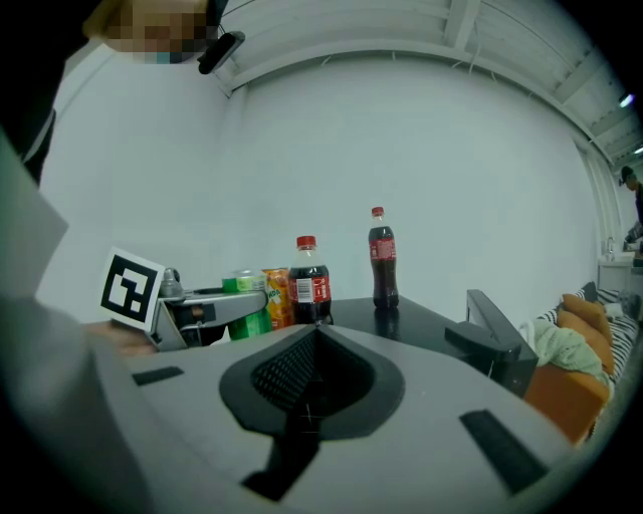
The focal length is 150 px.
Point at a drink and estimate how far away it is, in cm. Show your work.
Location: (380, 236)
Opposite edges: (371, 258), (395, 256)
Size in the image = √((395 − 371)² + (258 − 256)²) = 24 px
True size ≈ 5.6 cm
Distance = focal length × true size / size in the image = 150 × 5.6 / 24 = 35.0 cm
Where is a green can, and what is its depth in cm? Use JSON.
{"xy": [242, 281], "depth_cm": 18.2}
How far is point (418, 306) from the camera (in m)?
0.31
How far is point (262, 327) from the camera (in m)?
0.19
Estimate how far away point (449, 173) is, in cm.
59.4
